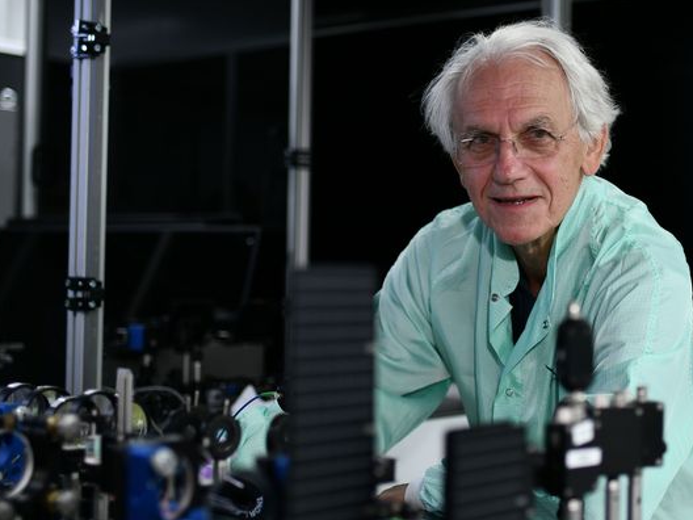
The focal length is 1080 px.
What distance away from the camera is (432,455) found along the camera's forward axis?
10.1 feet

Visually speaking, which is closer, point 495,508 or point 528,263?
point 495,508

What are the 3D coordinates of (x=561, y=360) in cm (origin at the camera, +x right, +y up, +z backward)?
(20, -9, -100)

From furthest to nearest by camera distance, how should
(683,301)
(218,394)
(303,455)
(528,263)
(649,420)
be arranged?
(218,394) > (528,263) > (683,301) > (649,420) > (303,455)

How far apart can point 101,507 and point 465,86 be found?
861mm

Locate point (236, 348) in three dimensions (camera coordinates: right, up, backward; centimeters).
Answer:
(-29, -23, -283)

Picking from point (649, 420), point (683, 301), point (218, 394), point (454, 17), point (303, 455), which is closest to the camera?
point (303, 455)

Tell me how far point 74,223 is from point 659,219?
1866 mm

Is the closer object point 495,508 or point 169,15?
point 495,508

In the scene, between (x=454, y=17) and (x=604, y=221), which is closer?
(x=604, y=221)

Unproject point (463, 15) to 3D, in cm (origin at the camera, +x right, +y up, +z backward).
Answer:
(41, 85, -373)

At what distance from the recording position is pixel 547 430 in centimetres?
99

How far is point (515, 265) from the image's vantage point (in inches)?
67.6

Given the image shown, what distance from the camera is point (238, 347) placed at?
2.84 meters

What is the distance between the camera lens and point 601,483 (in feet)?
4.02

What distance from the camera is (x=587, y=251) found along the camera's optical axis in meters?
1.60

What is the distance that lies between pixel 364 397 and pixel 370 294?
0.27ft

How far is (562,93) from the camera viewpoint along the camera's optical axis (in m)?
1.61

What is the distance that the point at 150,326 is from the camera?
2727 mm

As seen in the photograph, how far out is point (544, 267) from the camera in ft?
5.59

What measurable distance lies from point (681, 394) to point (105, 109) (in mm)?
1279

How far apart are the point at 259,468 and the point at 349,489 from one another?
0.08 metres

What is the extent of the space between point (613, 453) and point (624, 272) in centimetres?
48
